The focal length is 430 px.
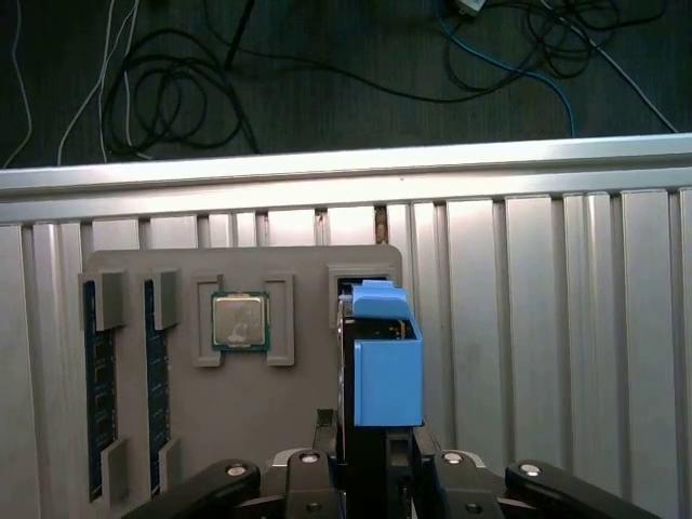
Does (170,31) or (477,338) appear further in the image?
(170,31)

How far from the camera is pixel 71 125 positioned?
112.6 cm

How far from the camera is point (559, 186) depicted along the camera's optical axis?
11.30 inches

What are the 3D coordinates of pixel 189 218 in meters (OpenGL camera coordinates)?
(-0.105, 0.031, -0.288)

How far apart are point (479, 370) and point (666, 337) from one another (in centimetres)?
13.1

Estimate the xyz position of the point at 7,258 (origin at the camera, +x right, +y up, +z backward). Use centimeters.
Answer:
(-23.0, 0.4, -28.7)

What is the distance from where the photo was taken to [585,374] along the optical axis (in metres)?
0.290

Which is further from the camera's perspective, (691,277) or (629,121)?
(629,121)

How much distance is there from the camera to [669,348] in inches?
11.40

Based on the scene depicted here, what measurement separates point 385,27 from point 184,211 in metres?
1.020

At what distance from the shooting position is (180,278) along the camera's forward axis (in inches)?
10.90

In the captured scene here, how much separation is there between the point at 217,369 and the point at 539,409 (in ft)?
0.718

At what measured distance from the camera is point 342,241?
288 mm

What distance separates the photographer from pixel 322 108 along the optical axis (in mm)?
1102

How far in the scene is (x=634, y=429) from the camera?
0.953ft

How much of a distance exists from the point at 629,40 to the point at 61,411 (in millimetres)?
1409

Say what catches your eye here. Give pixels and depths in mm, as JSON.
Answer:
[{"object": "grey tray", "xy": [291, 415], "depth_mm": 282}, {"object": "disk", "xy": [386, 373], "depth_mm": 122}]
